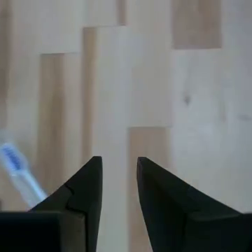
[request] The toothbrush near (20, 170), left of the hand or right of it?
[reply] Left
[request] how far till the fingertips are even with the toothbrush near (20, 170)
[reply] Roughly 0.092 m
